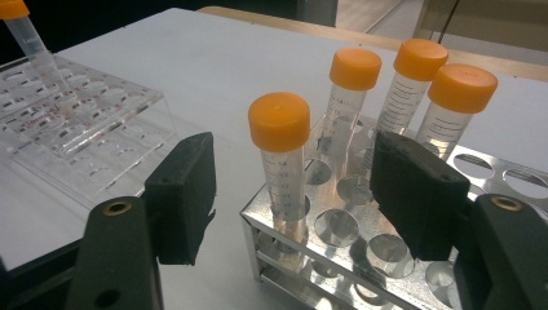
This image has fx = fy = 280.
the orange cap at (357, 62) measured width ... 0.02 m
